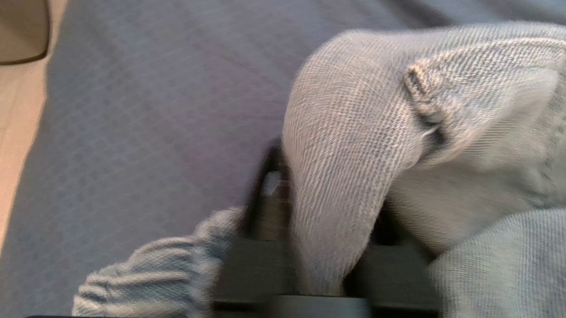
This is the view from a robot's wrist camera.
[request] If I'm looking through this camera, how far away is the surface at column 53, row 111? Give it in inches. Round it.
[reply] Around 7 in.
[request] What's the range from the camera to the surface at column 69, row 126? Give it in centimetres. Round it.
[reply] Looks like 18 cm.
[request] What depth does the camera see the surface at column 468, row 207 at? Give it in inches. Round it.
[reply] Close to 6 in.
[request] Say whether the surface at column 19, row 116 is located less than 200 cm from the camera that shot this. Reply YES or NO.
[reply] YES
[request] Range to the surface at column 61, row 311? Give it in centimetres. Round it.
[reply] 16 cm from the camera.
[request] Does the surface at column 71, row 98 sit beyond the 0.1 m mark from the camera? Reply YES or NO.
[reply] YES
